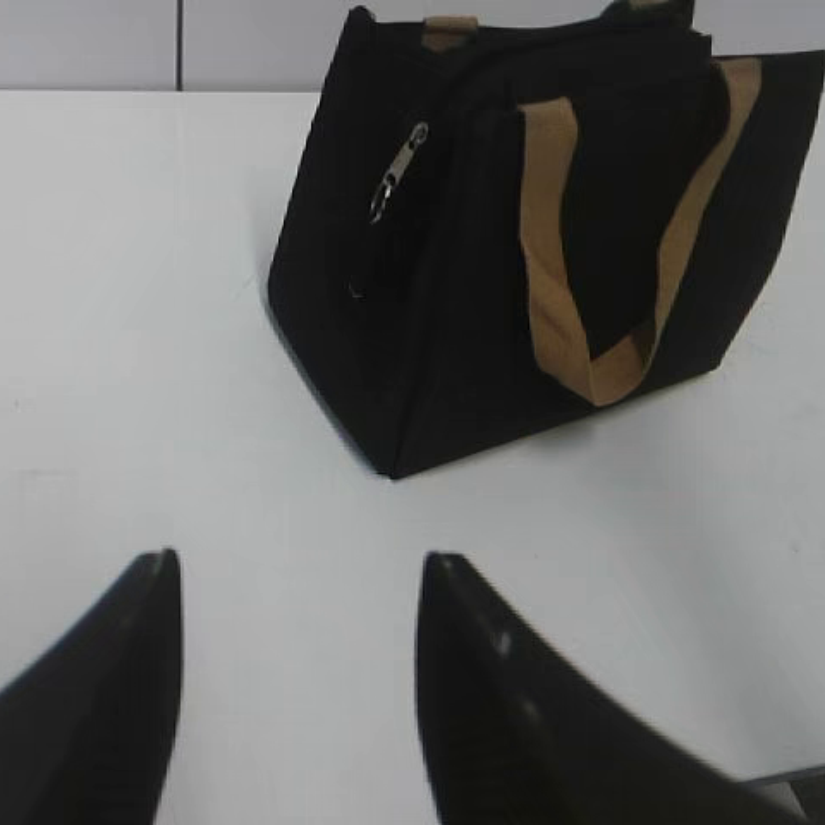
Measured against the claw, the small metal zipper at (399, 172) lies right.
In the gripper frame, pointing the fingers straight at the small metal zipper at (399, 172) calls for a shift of 4.2 centimeters to the right and 3.4 centimeters up.
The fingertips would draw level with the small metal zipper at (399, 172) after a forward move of 25.4 centimeters.
